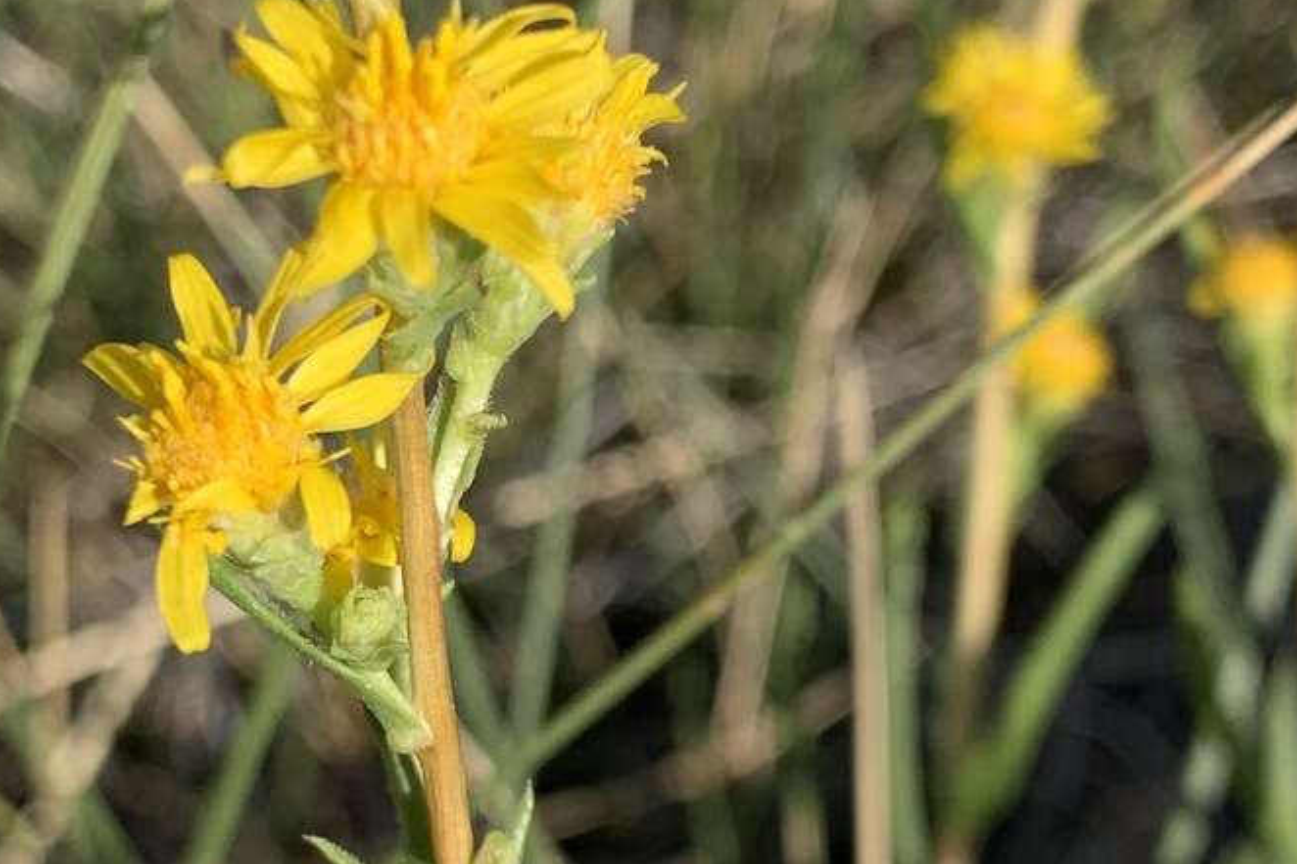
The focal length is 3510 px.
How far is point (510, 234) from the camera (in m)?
0.121
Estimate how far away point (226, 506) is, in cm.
12.9
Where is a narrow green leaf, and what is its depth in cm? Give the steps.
Position in the image: (1051, 667)
Opposite edges: (959, 831), (1147, 490)
Apparent size = sqrt((1147 - 959)^2 + (831 - 490)^2) = 389 px
Physical size: about 2.2 cm
Distance = focal length * physical size / apparent size = 3510 * 2.2 / 389 = 19.9 cm
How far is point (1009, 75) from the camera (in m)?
0.207
